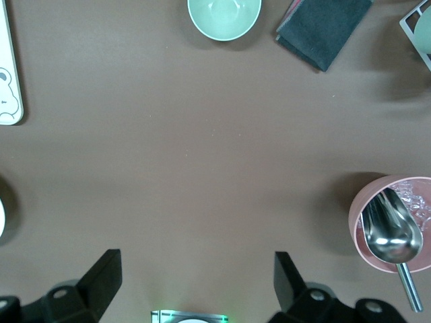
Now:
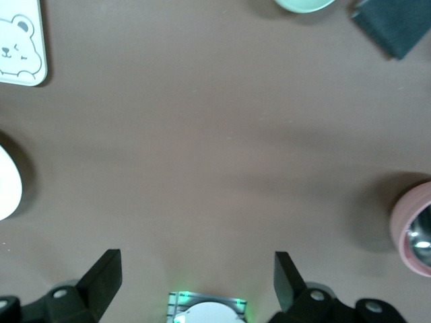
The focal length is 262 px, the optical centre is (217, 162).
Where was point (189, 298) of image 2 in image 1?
[171, 317]
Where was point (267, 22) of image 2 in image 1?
[204, 52]
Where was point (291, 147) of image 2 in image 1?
[244, 159]
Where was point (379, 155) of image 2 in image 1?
[328, 159]
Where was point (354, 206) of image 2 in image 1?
[315, 210]
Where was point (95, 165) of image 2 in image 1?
[70, 190]
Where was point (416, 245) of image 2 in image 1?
[374, 242]
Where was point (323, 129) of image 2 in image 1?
[270, 139]
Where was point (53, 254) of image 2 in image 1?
[38, 280]
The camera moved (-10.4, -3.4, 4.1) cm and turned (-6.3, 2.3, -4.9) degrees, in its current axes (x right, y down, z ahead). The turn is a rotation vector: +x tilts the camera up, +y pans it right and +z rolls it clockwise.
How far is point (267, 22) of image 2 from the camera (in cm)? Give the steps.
Match in image 1: (204, 52)
Lens distortion: small
With the camera's turn undone = (204, 52) rotated by (6.3, -2.3, 4.9) degrees = (204, 15)
Parallax in x = 204 - 267 = -63 px
Pixels from centre = 204 - 217 = -13 px
Depth = (focal length × move right - pixels from centre × move ahead) / parallax = (262 × (-10.4) - (-13) × 4.1) / (-63) = (-2724.8 - (-53.3)) / (-63) = -2671.5 / (-63) = 42.4 cm
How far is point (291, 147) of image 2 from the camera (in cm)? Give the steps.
Match in image 1: (244, 159)
Lens distortion: small
With the camera's turn undone = (244, 159) rotated by (6.3, -2.3, 4.9) degrees = (235, 132)
Parallax in x = 235 - 291 = -56 px
Pixels from centre = 235 - 217 = 18 px
Depth = (focal length × move right - pixels from centre × move ahead) / parallax = (262 × (-10.4) - 18 × 4.1) / (-56) = (-2724.8 - 73.8) / (-56) = -2798.6 / (-56) = 50.0 cm
